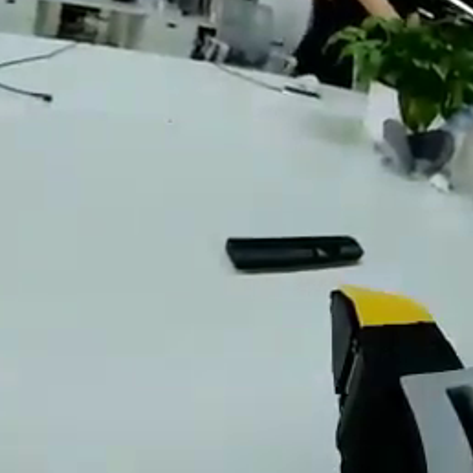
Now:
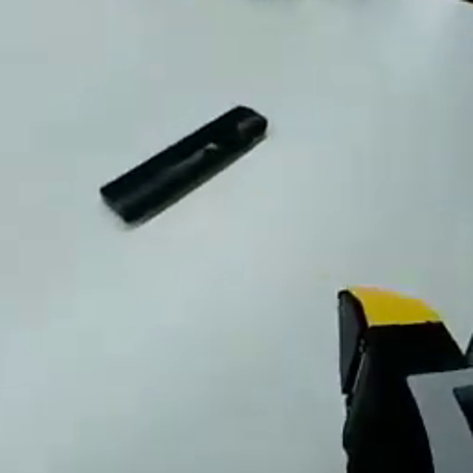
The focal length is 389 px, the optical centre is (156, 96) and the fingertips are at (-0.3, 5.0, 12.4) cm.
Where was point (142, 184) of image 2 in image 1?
[259, 249]
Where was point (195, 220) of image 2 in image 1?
[288, 294]
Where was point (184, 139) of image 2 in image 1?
[301, 237]
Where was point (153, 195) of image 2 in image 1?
[264, 261]
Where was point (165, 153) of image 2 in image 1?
[285, 239]
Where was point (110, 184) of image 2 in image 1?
[237, 239]
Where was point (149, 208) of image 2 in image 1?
[258, 267]
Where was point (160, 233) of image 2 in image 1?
[260, 291]
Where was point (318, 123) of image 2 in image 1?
[400, 273]
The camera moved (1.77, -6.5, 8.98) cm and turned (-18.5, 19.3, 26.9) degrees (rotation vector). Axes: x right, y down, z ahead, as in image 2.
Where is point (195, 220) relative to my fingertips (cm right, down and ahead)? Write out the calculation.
In image 1: (288, 294)
Lens distortion: too large to triangulate
Depth ≈ 26.0 cm
Right of the camera ≈ 2.7 cm
Down from the camera ≈ 8.6 cm
From the fingertips = (right, down, depth) - fingertips = (2.7, 8.6, 26.0) - (-0.3, 5.0, 12.4) = (3.0, 3.6, 13.6) cm
Is that point where the fingertips would close? no
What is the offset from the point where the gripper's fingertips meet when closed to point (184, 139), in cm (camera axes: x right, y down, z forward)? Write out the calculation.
In image 1: (301, 237)
Lens distortion: too large to triangulate
Depth ≈ 31.9 cm
Right of the camera = (x - centre x) × depth / focal length = (184 - 156) × 31.9 / 389 = 2.3 cm
Down from the camera = (y - centre y) × depth / focal length = (139 - 96) × 31.9 / 389 = 3.5 cm
From the fingertips = (right, down, depth) - fingertips = (2.3, 3.5, 31.9) - (-0.3, 5.0, 12.4) = (2.6, -1.5, 19.5) cm
Is that point where the fingertips would close? no
